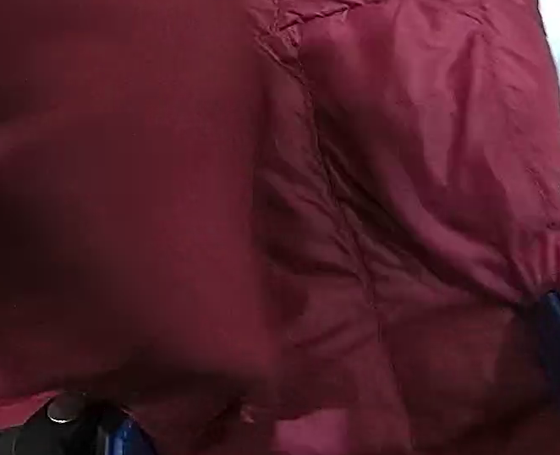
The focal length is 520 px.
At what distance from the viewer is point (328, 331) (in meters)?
0.14

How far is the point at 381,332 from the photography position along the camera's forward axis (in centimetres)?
14.0

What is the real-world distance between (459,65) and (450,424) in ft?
0.33

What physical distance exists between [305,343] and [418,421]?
0.122 feet

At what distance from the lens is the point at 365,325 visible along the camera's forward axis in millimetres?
141

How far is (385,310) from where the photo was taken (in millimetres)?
142

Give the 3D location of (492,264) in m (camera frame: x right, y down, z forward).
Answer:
(0.055, 0.011, 0.130)

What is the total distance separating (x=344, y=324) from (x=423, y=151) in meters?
0.05

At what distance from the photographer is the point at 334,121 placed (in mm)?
149

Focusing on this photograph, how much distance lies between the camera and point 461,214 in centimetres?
13.3

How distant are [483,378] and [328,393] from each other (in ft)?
0.14

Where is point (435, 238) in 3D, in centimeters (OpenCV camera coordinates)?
(4.1, 0.3, 13.6)

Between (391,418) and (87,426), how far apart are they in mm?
79

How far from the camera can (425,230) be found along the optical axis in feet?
0.45

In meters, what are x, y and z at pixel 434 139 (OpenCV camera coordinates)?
(0.041, -0.023, 0.135)

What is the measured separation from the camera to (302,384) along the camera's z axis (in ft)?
0.46

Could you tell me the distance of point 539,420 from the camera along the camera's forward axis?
118 mm

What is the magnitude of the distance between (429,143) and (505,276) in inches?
1.64
